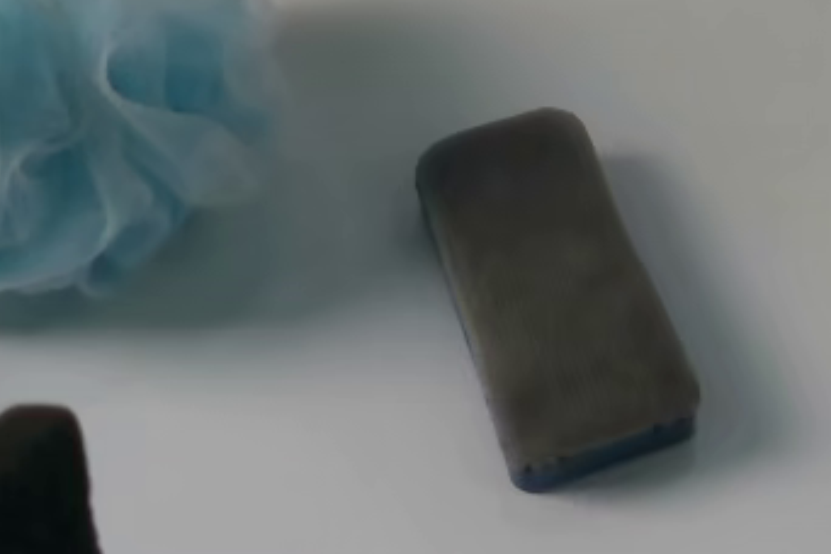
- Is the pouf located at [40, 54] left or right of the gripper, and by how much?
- Left: 14.6 cm.
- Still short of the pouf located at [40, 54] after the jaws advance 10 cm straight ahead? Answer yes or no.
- Yes.
